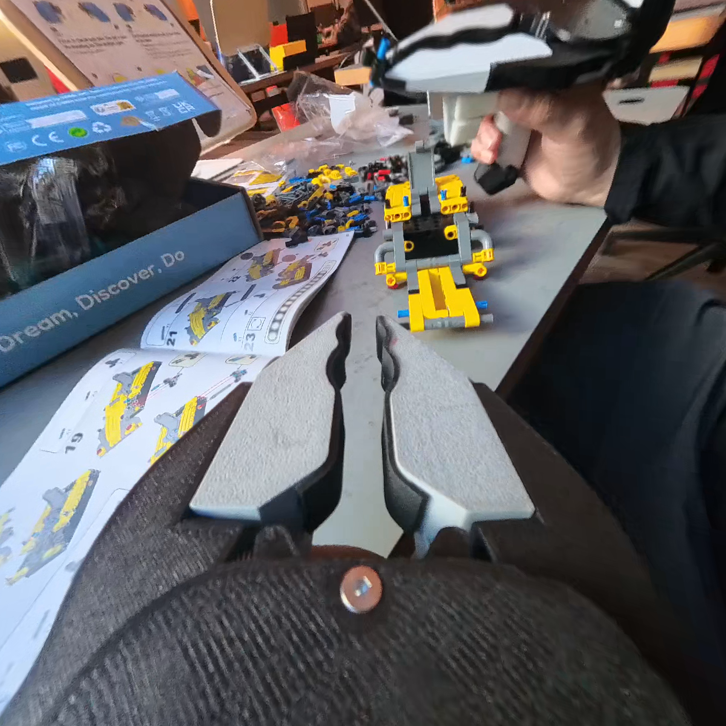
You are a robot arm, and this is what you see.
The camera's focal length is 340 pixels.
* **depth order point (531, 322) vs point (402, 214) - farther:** point (402, 214)
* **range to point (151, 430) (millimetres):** 195
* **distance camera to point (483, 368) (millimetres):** 197
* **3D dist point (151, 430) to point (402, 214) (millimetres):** 245
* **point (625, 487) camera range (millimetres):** 236
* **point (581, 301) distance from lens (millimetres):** 359
